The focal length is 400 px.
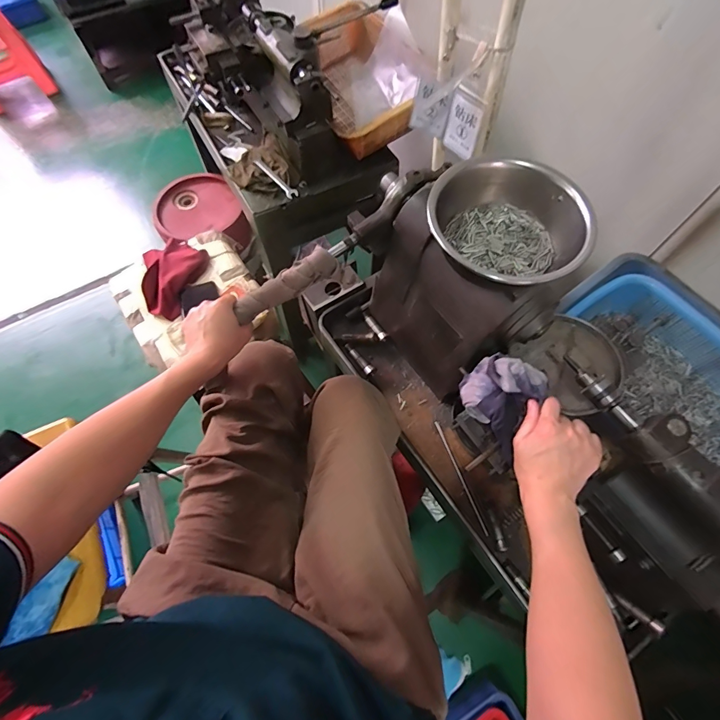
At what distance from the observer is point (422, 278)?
58.2cm

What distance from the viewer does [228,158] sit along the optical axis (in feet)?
3.32

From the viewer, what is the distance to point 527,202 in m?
0.49

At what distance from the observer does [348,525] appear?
46.2 centimetres

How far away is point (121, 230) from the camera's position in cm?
200.1

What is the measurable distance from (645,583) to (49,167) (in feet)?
9.35

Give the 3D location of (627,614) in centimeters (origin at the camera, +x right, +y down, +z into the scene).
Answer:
(38.7, 36.9, 57.5)

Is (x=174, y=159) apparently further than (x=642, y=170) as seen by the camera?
Yes

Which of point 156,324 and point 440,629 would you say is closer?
point 156,324

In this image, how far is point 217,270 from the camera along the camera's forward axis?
2.740 feet

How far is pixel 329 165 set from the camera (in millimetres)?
924

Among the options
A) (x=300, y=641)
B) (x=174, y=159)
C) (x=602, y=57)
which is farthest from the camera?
(x=174, y=159)

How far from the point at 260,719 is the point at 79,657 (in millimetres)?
132

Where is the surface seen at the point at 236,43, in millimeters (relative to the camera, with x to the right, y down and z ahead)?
(-261, -667, 836)

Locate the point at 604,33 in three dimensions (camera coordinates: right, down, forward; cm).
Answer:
(41.2, -55.0, 66.9)

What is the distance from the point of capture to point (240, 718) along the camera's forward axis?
0.24m

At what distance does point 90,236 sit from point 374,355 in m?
2.10

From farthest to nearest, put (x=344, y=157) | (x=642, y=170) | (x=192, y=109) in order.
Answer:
1. (x=192, y=109)
2. (x=344, y=157)
3. (x=642, y=170)

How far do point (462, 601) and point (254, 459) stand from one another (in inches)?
37.76

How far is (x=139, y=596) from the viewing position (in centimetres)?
44.9

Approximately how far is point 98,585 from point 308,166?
856mm

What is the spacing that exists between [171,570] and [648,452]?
0.55 metres

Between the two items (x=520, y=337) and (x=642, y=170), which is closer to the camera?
(x=520, y=337)
